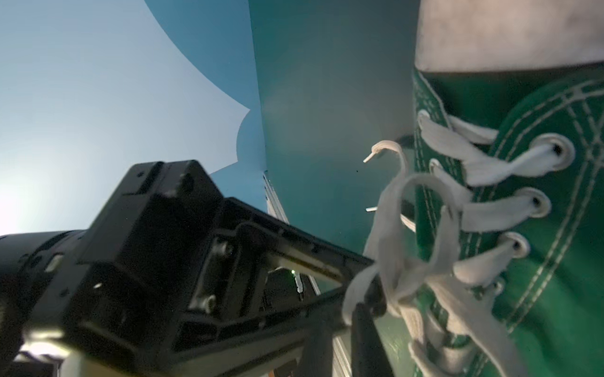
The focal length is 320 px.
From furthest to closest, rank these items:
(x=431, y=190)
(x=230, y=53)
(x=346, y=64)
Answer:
(x=230, y=53), (x=346, y=64), (x=431, y=190)

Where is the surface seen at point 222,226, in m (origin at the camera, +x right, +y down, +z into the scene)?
(-0.034, 0.015, 0.150)

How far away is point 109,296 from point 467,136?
0.419 feet

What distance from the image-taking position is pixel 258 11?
50.6cm

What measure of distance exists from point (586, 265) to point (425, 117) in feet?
0.20

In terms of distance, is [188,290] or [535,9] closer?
[535,9]

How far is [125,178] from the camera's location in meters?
0.14

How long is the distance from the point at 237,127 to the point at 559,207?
707mm

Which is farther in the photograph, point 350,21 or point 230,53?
point 230,53

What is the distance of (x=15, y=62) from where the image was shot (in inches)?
23.40

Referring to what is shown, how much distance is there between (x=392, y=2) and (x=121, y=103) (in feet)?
2.12

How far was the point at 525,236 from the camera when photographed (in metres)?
0.09

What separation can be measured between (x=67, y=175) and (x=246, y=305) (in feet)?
2.38

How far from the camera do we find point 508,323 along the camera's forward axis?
4.32 inches

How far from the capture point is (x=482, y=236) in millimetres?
97

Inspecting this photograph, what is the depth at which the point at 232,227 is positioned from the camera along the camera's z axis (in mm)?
155

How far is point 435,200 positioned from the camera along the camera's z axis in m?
0.11

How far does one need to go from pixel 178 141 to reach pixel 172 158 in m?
0.04

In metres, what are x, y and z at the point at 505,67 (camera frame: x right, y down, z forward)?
(0.054, -0.030, 0.076)

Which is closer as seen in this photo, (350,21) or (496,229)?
(496,229)

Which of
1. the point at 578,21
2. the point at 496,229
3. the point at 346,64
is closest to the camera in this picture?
the point at 578,21

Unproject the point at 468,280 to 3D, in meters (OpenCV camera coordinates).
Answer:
(0.053, 0.027, 0.100)

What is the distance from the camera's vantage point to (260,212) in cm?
15.1
